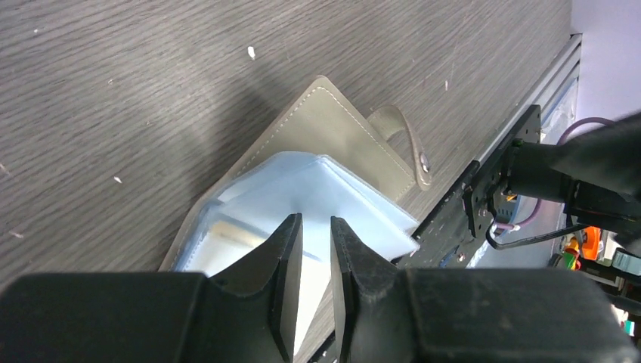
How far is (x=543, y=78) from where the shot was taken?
17.30 inches

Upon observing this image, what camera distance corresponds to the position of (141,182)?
5.21 inches

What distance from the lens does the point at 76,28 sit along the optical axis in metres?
0.110

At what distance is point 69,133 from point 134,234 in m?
0.045

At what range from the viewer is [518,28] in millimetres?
354

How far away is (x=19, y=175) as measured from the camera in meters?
0.107

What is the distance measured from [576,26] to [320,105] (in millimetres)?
570

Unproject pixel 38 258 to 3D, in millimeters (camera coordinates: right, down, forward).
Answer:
(-100, 27, 114)

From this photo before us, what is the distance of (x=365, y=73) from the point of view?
0.207 metres

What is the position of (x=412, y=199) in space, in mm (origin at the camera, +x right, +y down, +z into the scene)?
(77, 14, 273)

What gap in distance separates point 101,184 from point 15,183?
0.024 meters

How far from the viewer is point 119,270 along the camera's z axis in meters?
0.137

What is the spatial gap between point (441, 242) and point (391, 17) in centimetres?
21.5

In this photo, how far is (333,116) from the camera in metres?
0.146

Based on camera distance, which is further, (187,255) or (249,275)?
(187,255)

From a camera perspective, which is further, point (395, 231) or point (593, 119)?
point (593, 119)

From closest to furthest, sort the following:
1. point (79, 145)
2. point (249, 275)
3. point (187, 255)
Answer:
1. point (249, 275)
2. point (79, 145)
3. point (187, 255)

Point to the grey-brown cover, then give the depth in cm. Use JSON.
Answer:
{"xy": [340, 136], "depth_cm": 15.3}
